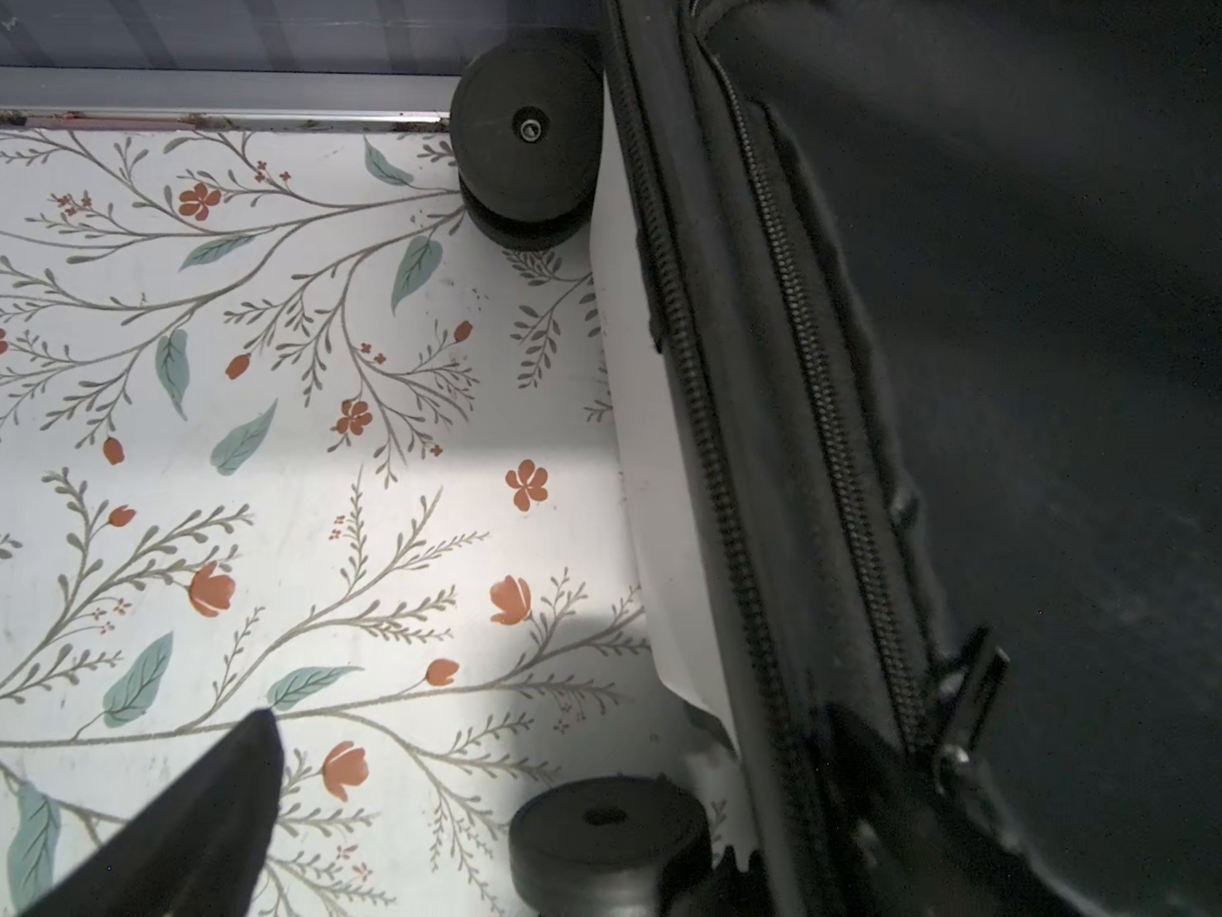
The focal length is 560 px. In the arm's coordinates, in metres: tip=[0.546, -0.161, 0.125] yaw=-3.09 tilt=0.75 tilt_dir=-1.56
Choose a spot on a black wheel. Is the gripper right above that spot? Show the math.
Black wheel: at (529, 98)
Spot straight below the gripper: (526, 665)
Gap right in the image ≈ -0.001 m
Gap up in the image ≈ 0.171 m
Image right, in the arm's axes = (cos(yaw), sin(yaw)) = (cos(-3.09), sin(-3.09)) = (-0.999, -0.052)
Image up, in the arm's axes = (-sin(yaw), cos(yaw)) = (0.052, -0.999)
Move = gap right × image right + gap up × image up = -0.001 × (-0.999, -0.052) + 0.171 × (0.052, -0.999) = (0.010, -0.171) m
Goal = tip + move = (0.546, -0.161) + (0.010, -0.171) = (0.556, -0.332) m
Distance to move = √(0.010² + (-0.171)²) = 0.171 m
Lined up (within 0.02 m)? 0.171 ≥ 0.02, so no
